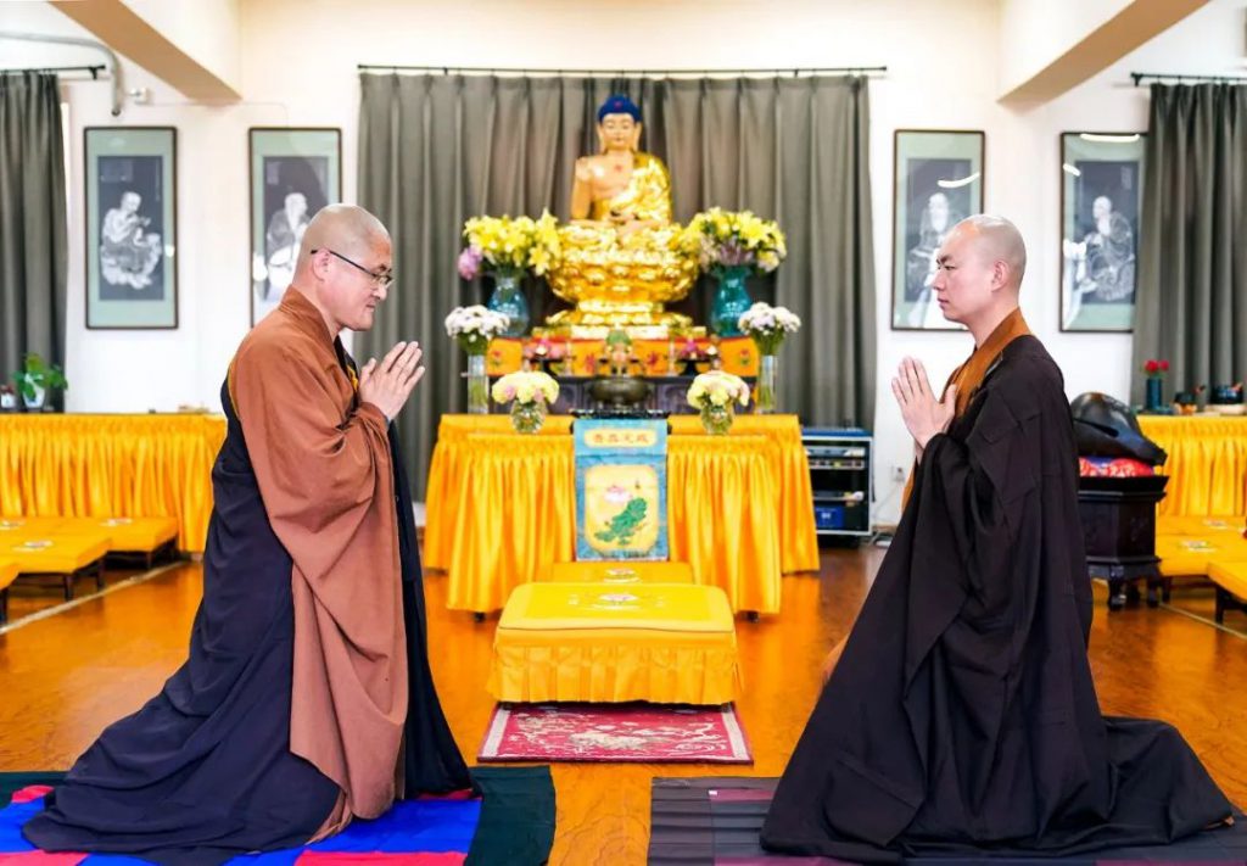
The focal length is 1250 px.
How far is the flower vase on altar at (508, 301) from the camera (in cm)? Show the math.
Endpoints: (498, 273), (516, 337)
Actual size ~ 35.3 cm
Size in the image = sqrt((516 - 498)**2 + (337 - 273)**2) = 66 px
Distance = focal length * actual size / size in the image = 1250 * 35.3 / 66 = 668.6 cm
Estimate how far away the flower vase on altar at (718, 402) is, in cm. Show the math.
Endpoints: (718, 370), (718, 434)
Actual size ~ 26.8 cm
Size in the image = 434 - 370 = 64 px
Distance = focal length * actual size / size in the image = 1250 * 26.8 / 64 = 523.4 cm
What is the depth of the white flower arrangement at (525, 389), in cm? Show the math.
Endpoints: (491, 388), (559, 388)
Actual size ~ 28.1 cm
Size in the image = 559 - 491 = 68 px
Distance = focal length * actual size / size in the image = 1250 * 28.1 / 68 = 516.5 cm
